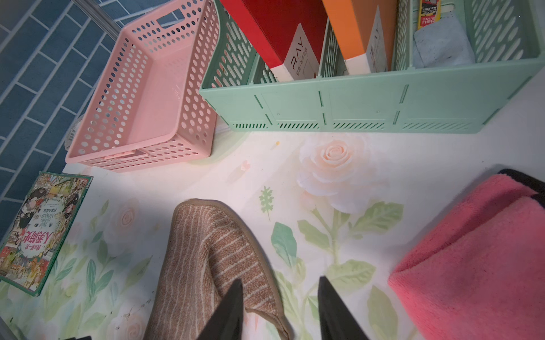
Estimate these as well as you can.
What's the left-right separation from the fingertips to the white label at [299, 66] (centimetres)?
right: 2.8
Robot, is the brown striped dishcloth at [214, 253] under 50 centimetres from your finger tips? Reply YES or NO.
YES
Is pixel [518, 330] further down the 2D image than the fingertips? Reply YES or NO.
YES
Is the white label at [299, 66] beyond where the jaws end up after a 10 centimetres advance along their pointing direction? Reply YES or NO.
YES
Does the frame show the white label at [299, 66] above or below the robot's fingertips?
above
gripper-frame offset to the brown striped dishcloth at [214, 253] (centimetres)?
left: 8.6; down: 12.5; forward: 13.3
